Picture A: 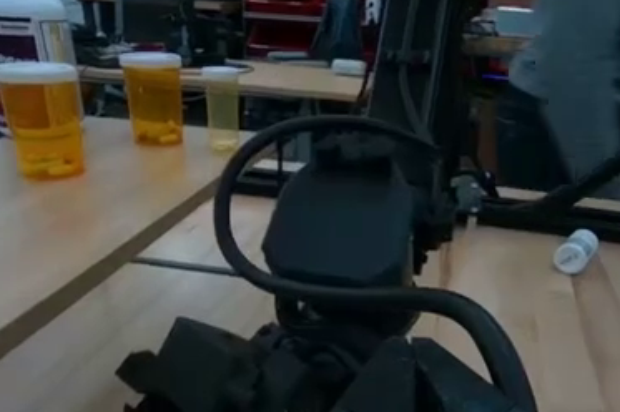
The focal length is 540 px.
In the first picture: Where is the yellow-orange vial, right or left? left
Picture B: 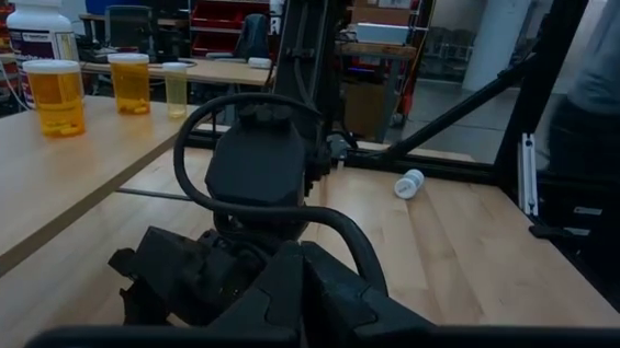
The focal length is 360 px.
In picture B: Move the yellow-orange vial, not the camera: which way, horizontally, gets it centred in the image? right
